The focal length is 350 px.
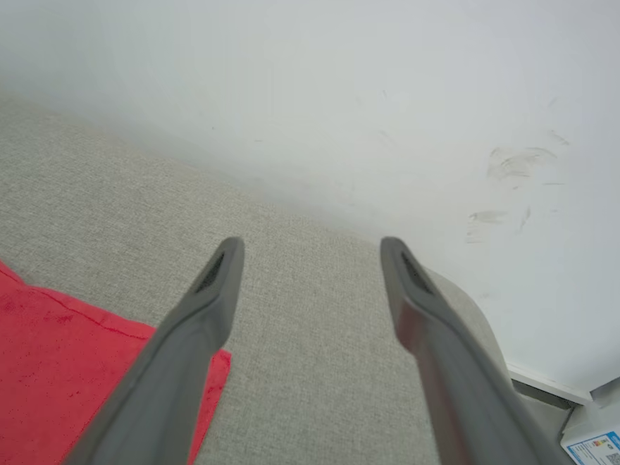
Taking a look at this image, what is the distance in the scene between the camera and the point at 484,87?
1.388 ft

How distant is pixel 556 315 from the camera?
2.086 feet

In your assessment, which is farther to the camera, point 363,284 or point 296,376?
point 363,284

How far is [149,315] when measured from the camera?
228 mm

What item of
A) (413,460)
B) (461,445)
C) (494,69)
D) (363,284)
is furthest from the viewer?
(494,69)

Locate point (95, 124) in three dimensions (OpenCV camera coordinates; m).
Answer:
(-0.346, -0.175, 0.542)

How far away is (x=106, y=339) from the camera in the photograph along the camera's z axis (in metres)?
0.203

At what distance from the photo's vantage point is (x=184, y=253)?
10.86 inches

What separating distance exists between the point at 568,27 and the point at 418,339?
18.42 inches

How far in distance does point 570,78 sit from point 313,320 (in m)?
0.420

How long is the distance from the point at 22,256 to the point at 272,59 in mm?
357

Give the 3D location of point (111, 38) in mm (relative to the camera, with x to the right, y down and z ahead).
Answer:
(-272, -267, 456)

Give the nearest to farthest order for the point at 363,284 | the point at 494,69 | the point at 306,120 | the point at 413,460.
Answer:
1. the point at 413,460
2. the point at 363,284
3. the point at 494,69
4. the point at 306,120

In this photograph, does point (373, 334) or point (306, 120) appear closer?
point (373, 334)

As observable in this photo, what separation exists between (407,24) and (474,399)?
0.440 metres

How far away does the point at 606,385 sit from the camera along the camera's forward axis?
74.4 cm

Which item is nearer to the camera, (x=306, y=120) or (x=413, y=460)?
(x=413, y=460)

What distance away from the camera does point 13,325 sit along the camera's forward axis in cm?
18.9

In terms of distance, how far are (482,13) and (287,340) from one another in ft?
1.338

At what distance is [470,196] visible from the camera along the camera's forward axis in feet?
1.694

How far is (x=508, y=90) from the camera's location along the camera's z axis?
1.380 feet

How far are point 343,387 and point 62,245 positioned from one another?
224 millimetres

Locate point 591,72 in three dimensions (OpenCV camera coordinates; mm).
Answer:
(333, -190, 393)
